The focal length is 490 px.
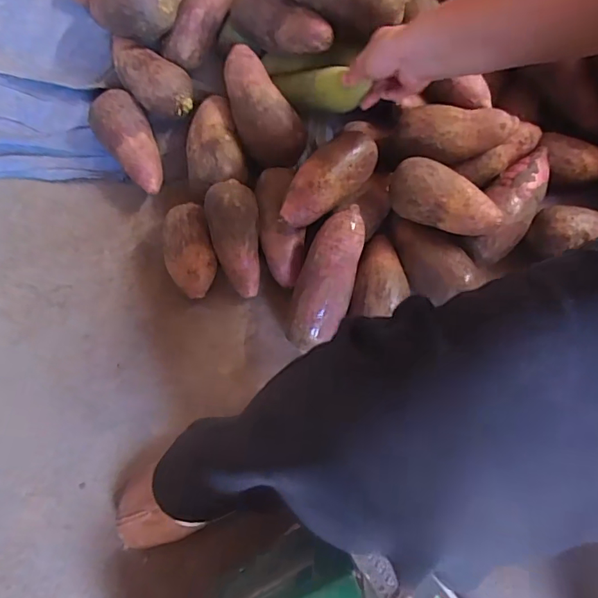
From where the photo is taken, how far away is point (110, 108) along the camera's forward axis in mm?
655

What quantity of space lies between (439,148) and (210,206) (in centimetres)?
28.9

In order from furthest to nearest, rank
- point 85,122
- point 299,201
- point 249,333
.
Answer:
point 85,122 > point 249,333 > point 299,201

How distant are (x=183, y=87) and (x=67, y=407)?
453 millimetres

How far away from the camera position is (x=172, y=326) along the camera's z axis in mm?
653

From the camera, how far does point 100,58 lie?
74.3cm

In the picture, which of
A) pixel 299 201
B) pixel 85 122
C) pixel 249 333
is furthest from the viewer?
pixel 85 122

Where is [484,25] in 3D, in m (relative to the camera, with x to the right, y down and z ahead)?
(0.145, -0.214, 0.384)

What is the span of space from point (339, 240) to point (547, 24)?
289mm

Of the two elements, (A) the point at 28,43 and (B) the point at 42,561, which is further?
(A) the point at 28,43

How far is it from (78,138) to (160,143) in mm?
122

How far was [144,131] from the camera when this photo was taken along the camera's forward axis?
26.43 inches

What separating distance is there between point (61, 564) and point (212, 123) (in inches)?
22.93

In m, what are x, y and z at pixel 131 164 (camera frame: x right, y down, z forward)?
(-0.227, -0.182, 0.661)

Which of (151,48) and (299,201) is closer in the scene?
(299,201)

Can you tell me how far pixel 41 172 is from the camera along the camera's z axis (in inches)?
27.94

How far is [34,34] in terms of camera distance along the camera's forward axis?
0.761 metres

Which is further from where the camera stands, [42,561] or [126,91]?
[126,91]

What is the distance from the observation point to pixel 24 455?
61.8 cm

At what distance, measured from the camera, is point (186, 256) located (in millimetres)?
615

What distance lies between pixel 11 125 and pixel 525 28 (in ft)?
2.282

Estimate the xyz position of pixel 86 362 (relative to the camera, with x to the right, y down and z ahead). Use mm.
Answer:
(-280, 84, 645)

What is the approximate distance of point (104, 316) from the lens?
65.8 centimetres
